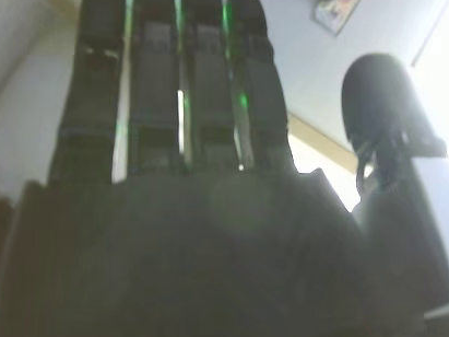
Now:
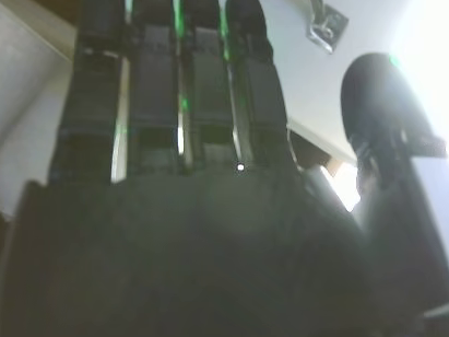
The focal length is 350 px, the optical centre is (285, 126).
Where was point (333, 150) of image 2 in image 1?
hidden
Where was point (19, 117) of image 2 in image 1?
[6, 80]
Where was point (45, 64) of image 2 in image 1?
[32, 16]
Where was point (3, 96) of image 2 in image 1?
out of view
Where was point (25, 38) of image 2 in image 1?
out of view
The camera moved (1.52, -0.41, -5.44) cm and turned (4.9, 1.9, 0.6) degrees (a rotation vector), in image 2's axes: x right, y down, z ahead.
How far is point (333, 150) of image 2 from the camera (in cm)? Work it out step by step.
Same point in image 1: hidden, so can't triangulate
Depth ≈ 20.7 cm
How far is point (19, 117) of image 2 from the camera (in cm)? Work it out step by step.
Same point in image 1: (6, 80)
Lens distortion: too large to triangulate
Depth ≈ 35.6 cm
